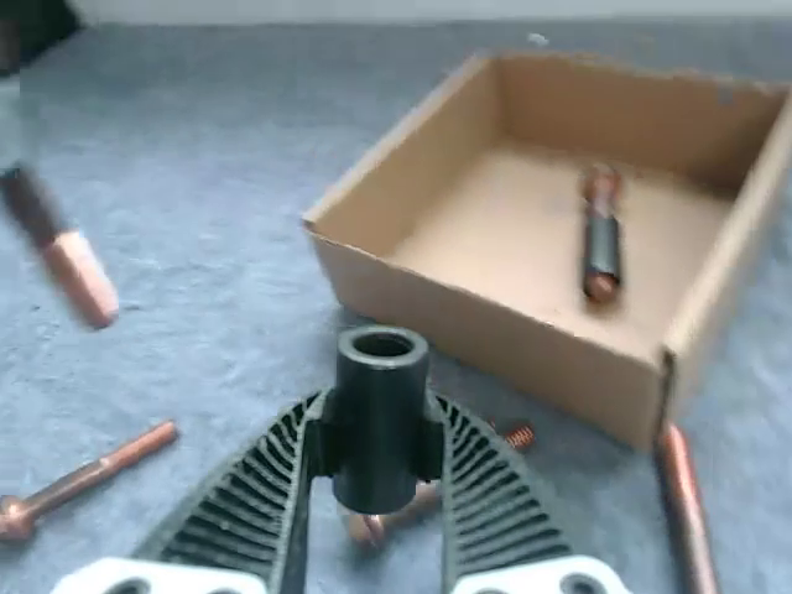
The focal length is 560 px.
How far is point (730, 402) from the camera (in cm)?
20.2
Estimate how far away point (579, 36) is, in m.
0.40
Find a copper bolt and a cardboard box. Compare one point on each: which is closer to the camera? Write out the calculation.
Copper bolt: at (677, 473), depth: about 18.5 cm
Cardboard box: at (447, 238), depth: about 28.6 cm
Depths: 18.5 < 28.6
Closer: copper bolt
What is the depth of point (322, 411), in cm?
11.4
